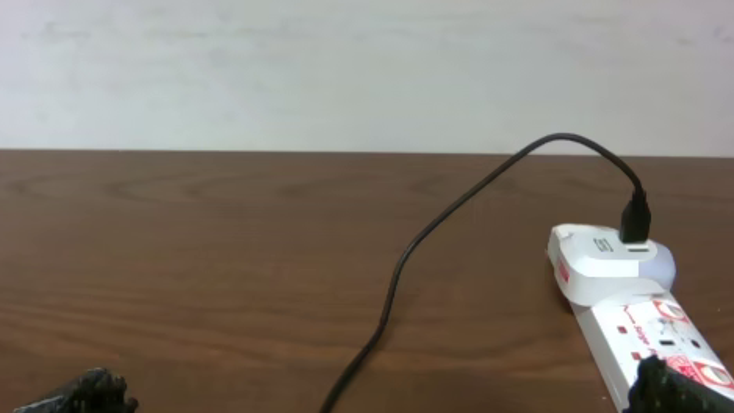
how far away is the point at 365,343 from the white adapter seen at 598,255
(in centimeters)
roughly 16.2 cm
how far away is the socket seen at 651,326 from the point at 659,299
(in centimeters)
roughly 2.7 cm
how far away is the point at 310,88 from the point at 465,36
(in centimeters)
roughly 18.2 cm
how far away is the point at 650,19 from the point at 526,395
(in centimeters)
roughly 44.0 cm
